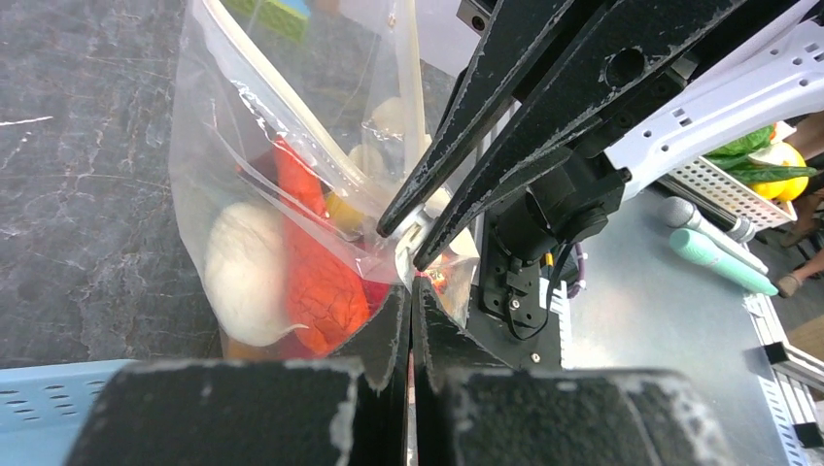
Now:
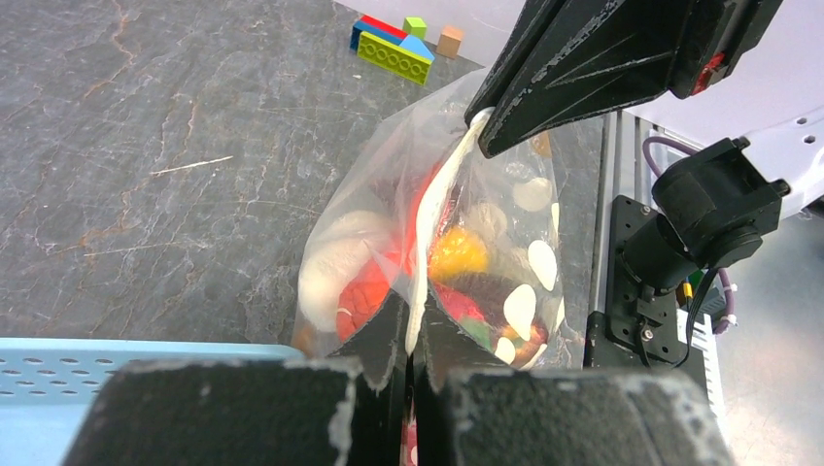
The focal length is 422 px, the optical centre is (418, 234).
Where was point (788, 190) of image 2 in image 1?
[630, 177]
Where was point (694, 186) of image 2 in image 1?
[559, 171]
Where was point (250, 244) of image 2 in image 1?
[83, 228]
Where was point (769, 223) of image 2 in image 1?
[613, 205]
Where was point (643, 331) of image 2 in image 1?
[511, 301]
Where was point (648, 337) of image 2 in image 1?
[515, 306]
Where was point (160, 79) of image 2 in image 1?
out of view
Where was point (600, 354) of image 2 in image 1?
[473, 325]
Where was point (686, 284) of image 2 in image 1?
[548, 255]
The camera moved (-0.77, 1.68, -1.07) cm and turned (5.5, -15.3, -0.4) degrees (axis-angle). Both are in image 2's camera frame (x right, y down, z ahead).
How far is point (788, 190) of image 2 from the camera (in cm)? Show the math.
Same point in image 1: (630, 177)
Lens distortion: small
With the camera's turn undone = (630, 177) rotated by (-5.5, 15.3, 0.4) degrees = (795, 213)
Disparity in y = 213 - 190 = 23 px
Pixels from centre = 213 - 234 = -21 px
Depth = (focal length * move down - pixels from centre * move ahead) / disparity = (422 * 1.68 - (-21) * (-1.07)) / 23 = (708.96 - 22.47) / 23 = 686.49 / 23 = 29.8 cm
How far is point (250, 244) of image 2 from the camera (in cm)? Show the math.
Same point in image 1: (83, 228)
Lens distortion: small
With the camera's turn undone = (83, 228) rotated by (-5.5, 15.3, 0.4) degrees = (237, 265)
Disparity in y = 265 - 244 = 21 px
Pixels from centre = 265 - 234 = 31 px
Depth = (focal length * move down - pixels from centre * move ahead) / disparity = (422 * 1.68 - 31 * (-1.07)) / 21 = (708.96 - (-33.17)) / 21 = 742.13 / 21 = 35.3 cm
